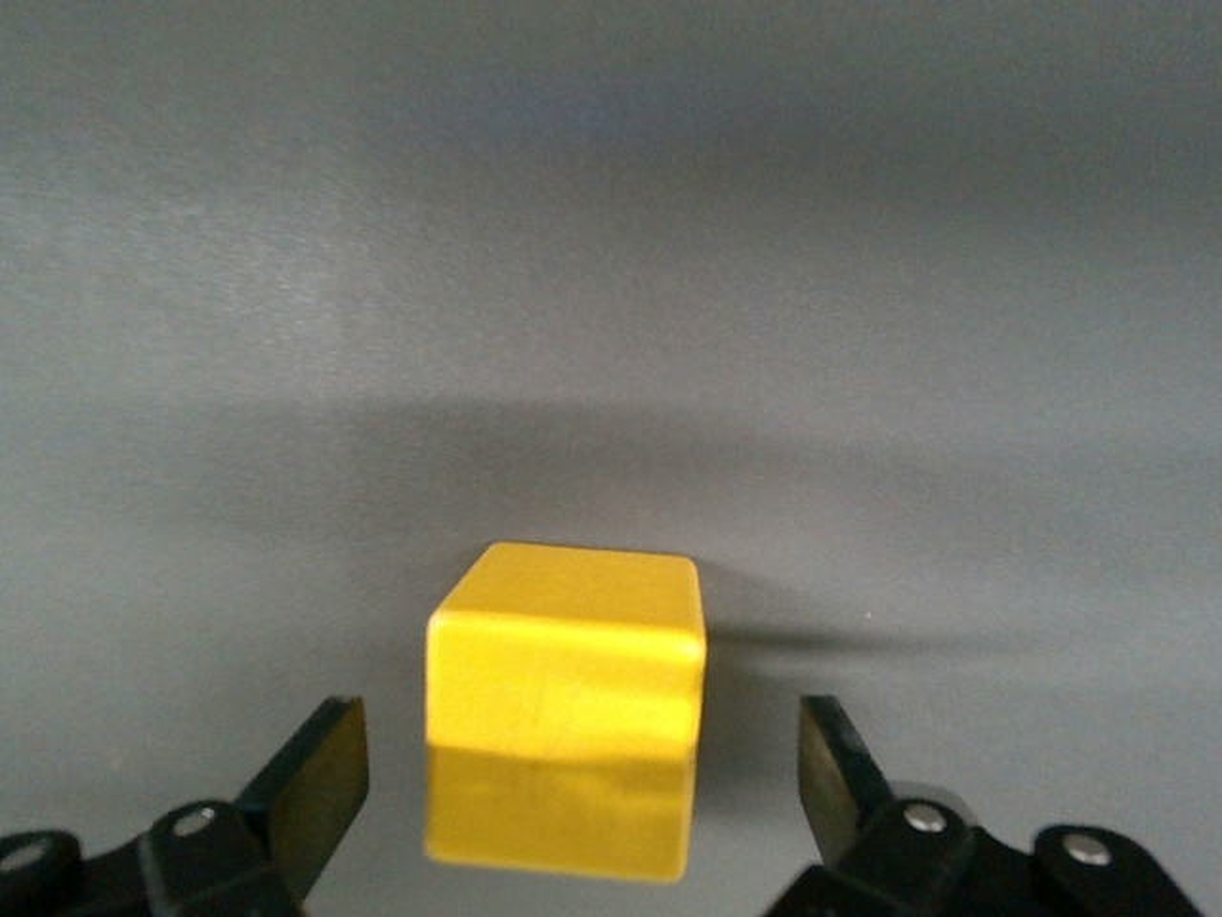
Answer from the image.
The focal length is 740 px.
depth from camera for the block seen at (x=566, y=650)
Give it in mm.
approx. 126 millimetres
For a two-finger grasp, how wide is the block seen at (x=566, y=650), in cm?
approx. 5 centimetres
